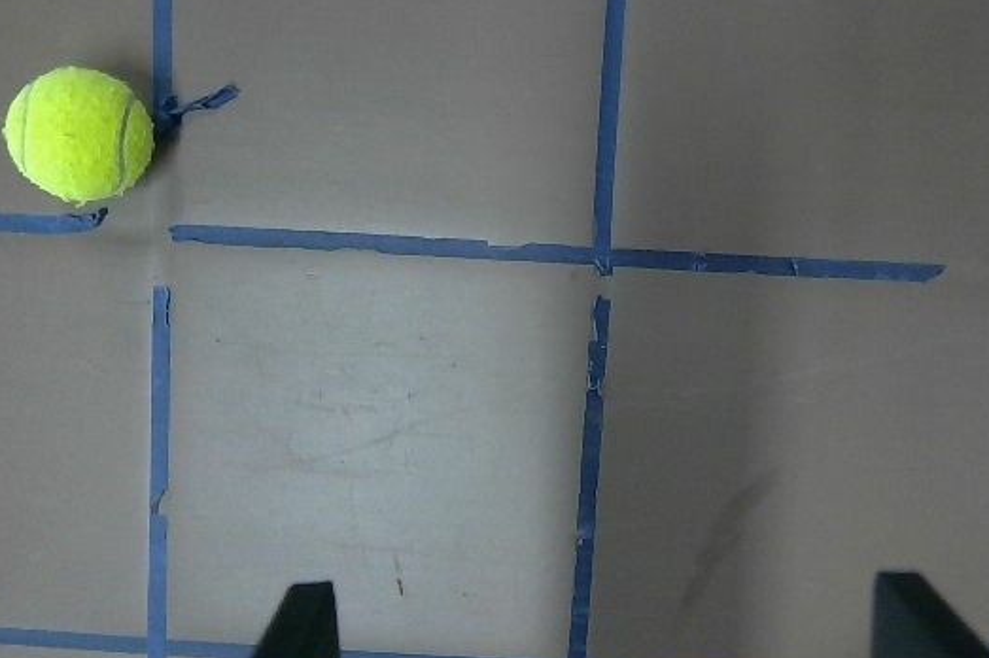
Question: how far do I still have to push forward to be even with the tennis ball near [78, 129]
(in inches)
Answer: 10.3 in

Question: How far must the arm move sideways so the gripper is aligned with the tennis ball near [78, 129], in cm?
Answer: 22.7 cm to the left

